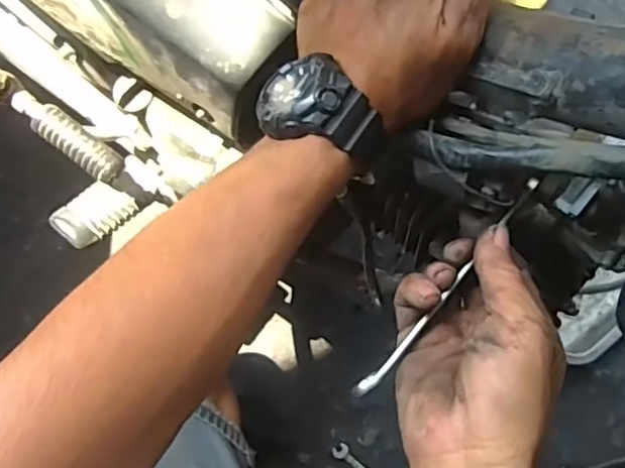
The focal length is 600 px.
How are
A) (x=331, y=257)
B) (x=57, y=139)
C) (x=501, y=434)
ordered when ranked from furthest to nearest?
(x=331, y=257) → (x=57, y=139) → (x=501, y=434)

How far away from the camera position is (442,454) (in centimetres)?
27.6

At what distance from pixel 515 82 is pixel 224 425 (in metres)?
0.395

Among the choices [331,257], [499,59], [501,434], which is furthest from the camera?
[331,257]

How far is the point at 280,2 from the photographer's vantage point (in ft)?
1.156

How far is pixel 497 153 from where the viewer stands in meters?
0.296

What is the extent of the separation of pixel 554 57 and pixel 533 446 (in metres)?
0.173

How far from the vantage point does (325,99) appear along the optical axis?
29.8 centimetres

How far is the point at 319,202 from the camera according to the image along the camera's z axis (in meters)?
0.296

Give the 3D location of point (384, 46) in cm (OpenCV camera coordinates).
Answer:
(3.6, -9.4, 30.2)

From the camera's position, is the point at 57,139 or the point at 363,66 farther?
the point at 57,139

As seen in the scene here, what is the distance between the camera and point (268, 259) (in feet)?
0.898

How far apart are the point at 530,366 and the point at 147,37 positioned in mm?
292

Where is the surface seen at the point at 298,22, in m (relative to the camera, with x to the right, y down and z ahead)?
(-0.008, -0.122, 0.347)

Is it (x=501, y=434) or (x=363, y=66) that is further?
(x=363, y=66)

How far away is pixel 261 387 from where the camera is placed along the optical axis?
2.532 feet

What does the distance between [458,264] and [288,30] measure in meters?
0.167

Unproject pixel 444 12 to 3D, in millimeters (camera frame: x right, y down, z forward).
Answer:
(63, -106, 288)

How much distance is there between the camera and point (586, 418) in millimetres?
759

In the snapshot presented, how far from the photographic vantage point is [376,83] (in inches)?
12.26

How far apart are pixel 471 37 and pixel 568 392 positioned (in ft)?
2.051

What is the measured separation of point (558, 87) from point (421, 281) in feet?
0.380

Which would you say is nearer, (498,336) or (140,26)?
(498,336)
